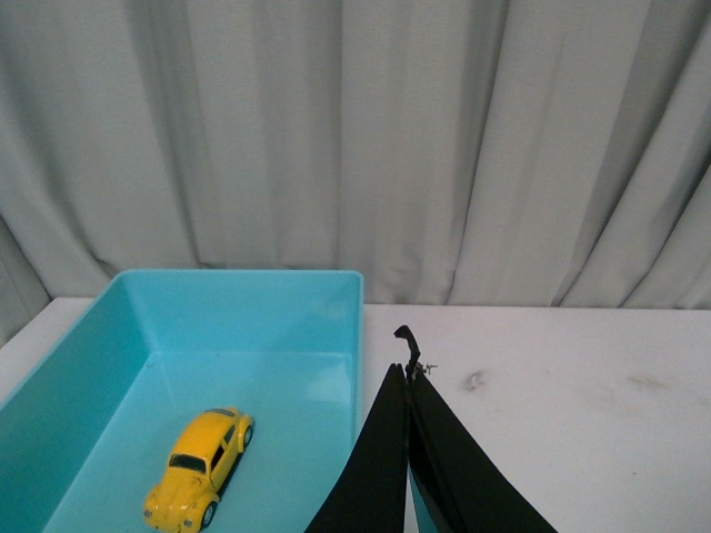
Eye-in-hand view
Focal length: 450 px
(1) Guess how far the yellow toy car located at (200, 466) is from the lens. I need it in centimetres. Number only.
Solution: 32.5
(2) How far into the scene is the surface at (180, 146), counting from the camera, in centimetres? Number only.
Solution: 43.4
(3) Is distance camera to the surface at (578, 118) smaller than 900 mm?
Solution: yes
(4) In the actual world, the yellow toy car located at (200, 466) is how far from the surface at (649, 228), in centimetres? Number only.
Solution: 49.9
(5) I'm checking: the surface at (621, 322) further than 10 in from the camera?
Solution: yes
